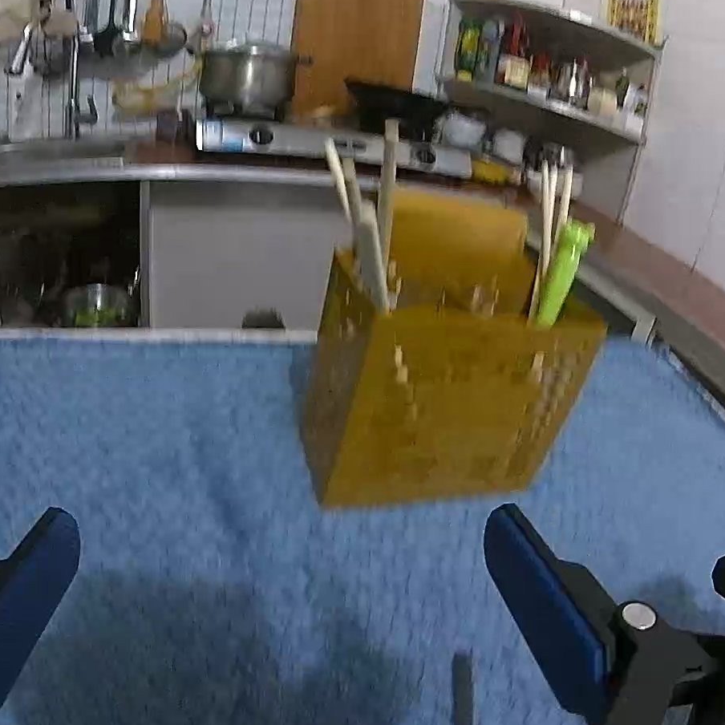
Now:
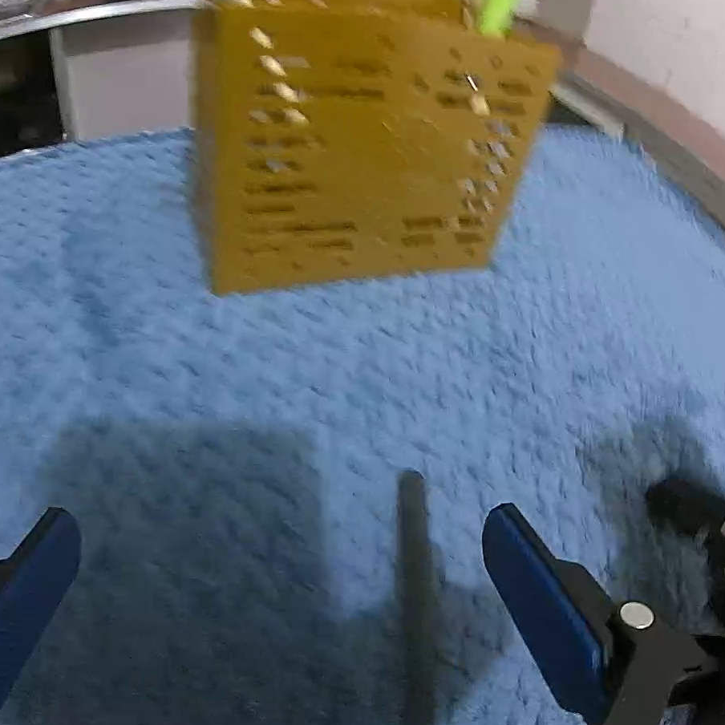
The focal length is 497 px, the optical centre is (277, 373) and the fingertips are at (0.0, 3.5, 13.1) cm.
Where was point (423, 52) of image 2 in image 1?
[506, 343]
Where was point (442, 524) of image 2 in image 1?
[482, 690]
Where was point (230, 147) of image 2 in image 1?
[359, 411]
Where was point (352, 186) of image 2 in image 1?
[438, 438]
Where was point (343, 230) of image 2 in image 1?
[427, 468]
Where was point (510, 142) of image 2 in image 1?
[560, 398]
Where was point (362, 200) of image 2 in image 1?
[443, 448]
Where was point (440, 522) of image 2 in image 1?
[481, 688]
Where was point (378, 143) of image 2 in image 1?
[462, 408]
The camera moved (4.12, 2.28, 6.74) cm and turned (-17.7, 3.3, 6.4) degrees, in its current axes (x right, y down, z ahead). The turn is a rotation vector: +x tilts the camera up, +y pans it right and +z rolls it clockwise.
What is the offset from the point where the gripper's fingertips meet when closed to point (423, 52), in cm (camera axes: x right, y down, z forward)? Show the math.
In image 1: (506, 343)
Lens distortion: too large to triangulate
Estimated depth ≈ 14.9 cm
Right of the camera ≈ 5.4 cm
Down from the camera ≈ -11.8 cm
From the fingertips = (right, down, depth) - fingertips = (5.4, -11.8, 14.9) - (0.0, 3.5, 13.1) = (5.4, -15.3, 1.8) cm
Would the fingertips close on that exact spot? no
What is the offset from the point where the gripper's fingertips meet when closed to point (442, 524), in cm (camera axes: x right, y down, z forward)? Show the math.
In image 1: (482, 690)
Lens distortion: too large to triangulate
Estimated depth ≈ 16.2 cm
Right of the camera ≈ 5.8 cm
Down from the camera ≈ 5.3 cm
From the fingertips = (right, down, depth) - fingertips = (5.8, 5.3, 16.2) - (0.0, 3.5, 13.1) = (5.8, 1.8, 3.1) cm
Would the fingertips close on that exact spot? no
